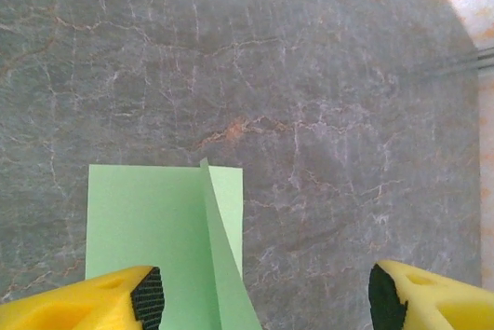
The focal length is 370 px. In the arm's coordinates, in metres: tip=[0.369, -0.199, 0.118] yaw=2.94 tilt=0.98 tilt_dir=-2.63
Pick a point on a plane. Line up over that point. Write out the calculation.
Plane: pixel (161, 237)
Going straight down, the gripper lands at: (90, 243)
Gap right in the picture ~ 0.036 m
Gap up in the picture ~ 0.000 m
Picture right, in the arm's axes = (cos(yaw), sin(yaw)) = (cos(2.94), sin(2.94)) = (-0.980, 0.200)
Picture up, in the arm's axes = (-sin(yaw), cos(yaw)) = (-0.200, -0.980)
Move = gap right * picture right + gap up * picture up = 0.036 * (-0.980, 0.200) + 0.000 * (-0.200, -0.980) = (-0.035, 0.007) m
New position = tip + move = (0.369, -0.199) + (-0.035, 0.007) = (0.334, -0.192) m
Distance to move = sqrt((-0.035)**2 + 0.007**2) = 0.036 m
Lined up already (within 0.02 m)? 0.036 >= 0.02, so no
